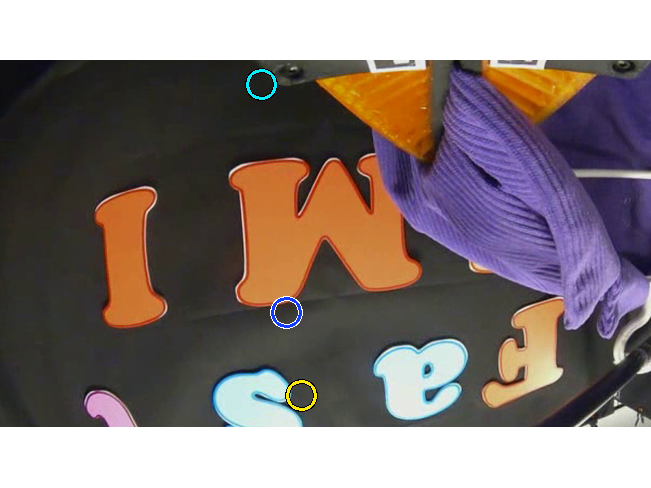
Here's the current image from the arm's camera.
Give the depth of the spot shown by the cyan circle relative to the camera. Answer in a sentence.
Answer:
From the lens, the spot shown by the cyan circle is about 0.686 meters away.
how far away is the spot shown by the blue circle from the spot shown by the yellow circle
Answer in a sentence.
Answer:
Going straight from the spot shown by the yellow circle to the spot shown by the blue circle covers 0.224 meters.
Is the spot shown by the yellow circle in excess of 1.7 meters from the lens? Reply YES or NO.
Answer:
NO.
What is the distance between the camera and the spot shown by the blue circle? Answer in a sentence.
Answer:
From where the picture was taken, the spot shown by the blue circle is about 0.718 meters away.
